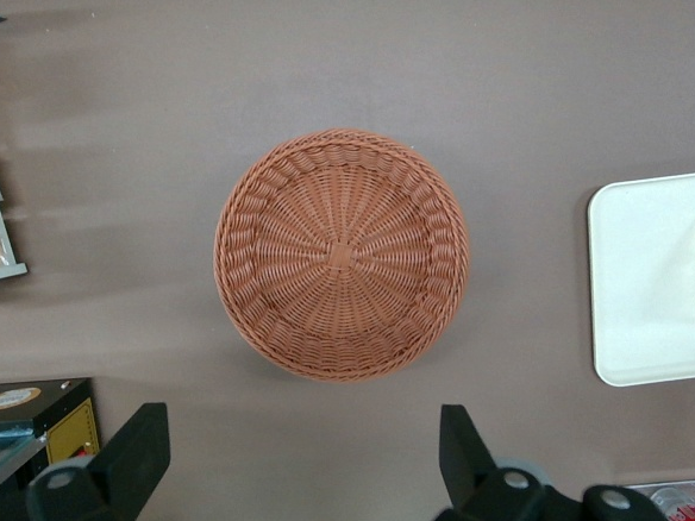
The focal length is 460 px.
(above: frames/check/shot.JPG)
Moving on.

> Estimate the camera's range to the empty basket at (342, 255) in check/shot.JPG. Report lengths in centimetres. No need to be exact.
Looks like 57 centimeters.
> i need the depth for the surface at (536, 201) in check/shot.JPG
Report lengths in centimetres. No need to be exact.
I'd say 58 centimeters.
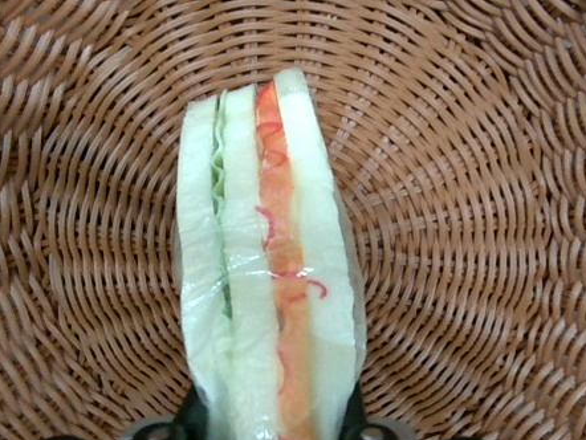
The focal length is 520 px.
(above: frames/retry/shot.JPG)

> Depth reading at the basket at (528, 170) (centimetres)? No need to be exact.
It's roughly 21 centimeters from the lens.
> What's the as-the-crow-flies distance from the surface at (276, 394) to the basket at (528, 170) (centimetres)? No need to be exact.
Approximately 15 centimeters.
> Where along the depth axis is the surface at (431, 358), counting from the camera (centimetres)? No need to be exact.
Estimated at 22 centimeters.
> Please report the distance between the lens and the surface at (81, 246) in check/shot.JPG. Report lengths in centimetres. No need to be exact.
It's about 58 centimeters away.
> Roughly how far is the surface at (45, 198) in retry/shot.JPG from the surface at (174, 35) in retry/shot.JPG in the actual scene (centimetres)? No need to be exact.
Approximately 9 centimeters.
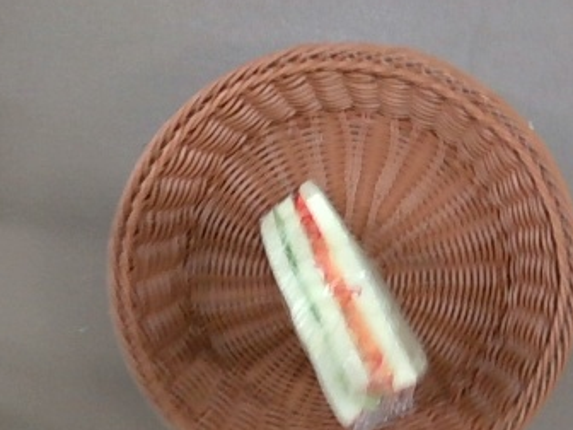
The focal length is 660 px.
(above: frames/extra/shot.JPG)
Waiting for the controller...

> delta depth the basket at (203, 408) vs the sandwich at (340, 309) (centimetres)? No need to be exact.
That's about 8 centimeters.
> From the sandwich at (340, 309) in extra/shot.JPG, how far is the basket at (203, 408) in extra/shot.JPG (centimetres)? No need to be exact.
It's about 14 centimeters.
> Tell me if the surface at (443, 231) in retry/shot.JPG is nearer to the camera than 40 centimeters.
Yes.
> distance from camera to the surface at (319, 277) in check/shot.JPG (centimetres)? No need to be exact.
I'd estimate 58 centimeters.
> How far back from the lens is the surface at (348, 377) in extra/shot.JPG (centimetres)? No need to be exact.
It's 34 centimeters away.
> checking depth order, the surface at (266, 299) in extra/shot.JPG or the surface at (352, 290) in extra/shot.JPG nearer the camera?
Pretty sure it's the surface at (352, 290) in extra/shot.JPG.
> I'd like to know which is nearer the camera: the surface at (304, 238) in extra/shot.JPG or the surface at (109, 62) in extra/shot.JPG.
Should be the surface at (304, 238) in extra/shot.JPG.
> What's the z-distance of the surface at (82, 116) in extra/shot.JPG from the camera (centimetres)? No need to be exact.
The depth is 47 centimeters.
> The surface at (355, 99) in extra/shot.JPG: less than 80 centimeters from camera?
Yes.
